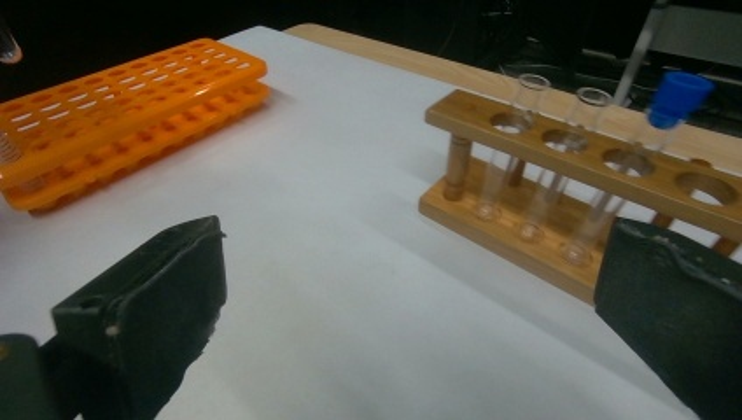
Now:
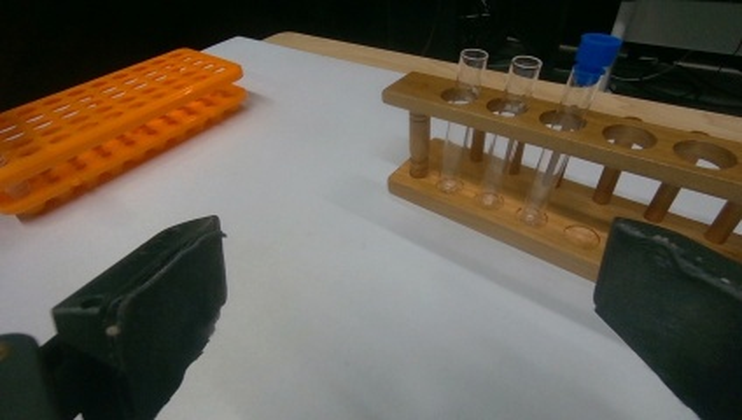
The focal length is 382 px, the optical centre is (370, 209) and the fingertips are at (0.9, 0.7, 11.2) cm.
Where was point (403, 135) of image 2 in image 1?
[437, 150]
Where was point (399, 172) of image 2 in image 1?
[432, 192]
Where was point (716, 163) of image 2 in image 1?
out of view
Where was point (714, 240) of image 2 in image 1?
out of view
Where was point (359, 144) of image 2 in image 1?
[387, 155]
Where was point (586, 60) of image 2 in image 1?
[668, 103]
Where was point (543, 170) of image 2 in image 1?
[593, 205]
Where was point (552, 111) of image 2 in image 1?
[616, 149]
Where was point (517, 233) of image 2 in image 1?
[557, 271]
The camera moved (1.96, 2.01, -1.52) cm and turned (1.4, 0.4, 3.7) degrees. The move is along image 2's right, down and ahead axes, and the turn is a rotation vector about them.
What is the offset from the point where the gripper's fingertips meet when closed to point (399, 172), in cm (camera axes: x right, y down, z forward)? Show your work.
In image 1: (432, 192)
Lens distortion: small
With the camera's turn undone = (432, 192) rotated by (-1.4, -0.4, -3.7) degrees = (428, 197)
Parallax in x = 428 - 399 = 29 px
Pixels from centre = 428 - 370 = 58 px
Depth = (focal length · move right - pixels from centre · move ahead) / parallax = (382 · 1.96 - 58 · (-1.52)) / 29 = (748.72 - (-88.16)) / 29 = 836.88 / 29 = 28.9 cm
Right of the camera = (x - centre x) · depth / focal length = (399 - 370) · 28.9 / 382 = 2.2 cm
Down from the camera = (y - centre y) · depth / focal length = (172 - 209) · 28.9 / 382 = -2.8 cm
From the fingertips = (right, down, depth) - fingertips = (2.2, -2.8, 28.9) - (0.9, 0.7, 11.2) = (1.3, -3.5, 17.7) cm
Would the fingertips close on that exact spot? no
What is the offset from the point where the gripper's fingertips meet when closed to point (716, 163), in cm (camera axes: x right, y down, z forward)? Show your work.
In image 1: out of view, so can't triangulate
Depth by eye ≈ 16.9 cm
Right of the camera ≈ 15.5 cm
Down from the camera ≈ -2.0 cm
From the fingertips = (right, down, depth) - fingertips = (15.5, -2.0, 16.9) - (0.9, 0.7, 11.2) = (14.6, -2.7, 5.7) cm
Would the fingertips close on that exact spot? no
